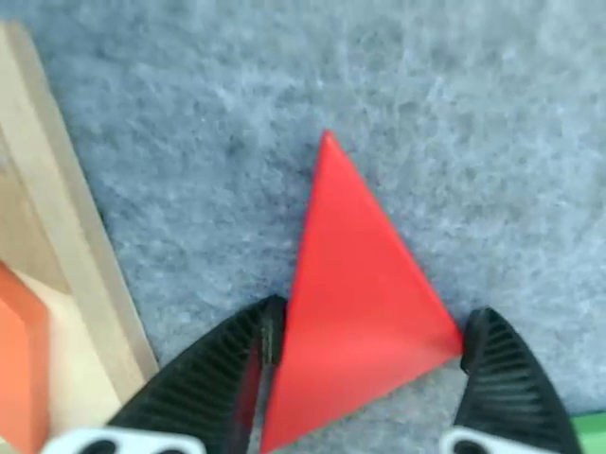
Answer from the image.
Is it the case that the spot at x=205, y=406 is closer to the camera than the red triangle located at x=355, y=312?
Yep.
